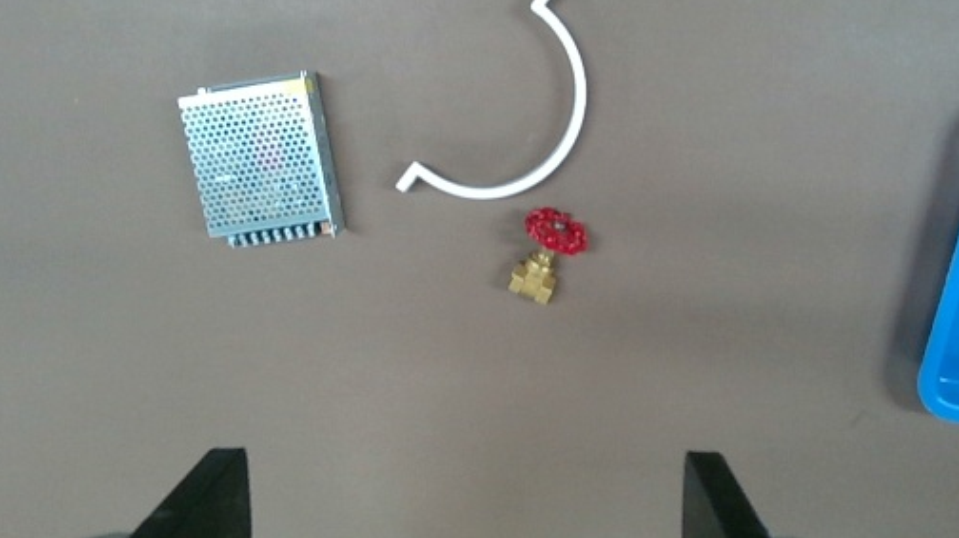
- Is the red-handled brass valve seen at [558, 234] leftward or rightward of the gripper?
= right
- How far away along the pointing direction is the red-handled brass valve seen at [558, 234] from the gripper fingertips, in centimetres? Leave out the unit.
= 40.6
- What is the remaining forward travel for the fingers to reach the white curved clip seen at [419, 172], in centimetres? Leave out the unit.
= 41.8
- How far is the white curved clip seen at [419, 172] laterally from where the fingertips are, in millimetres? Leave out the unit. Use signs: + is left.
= 63
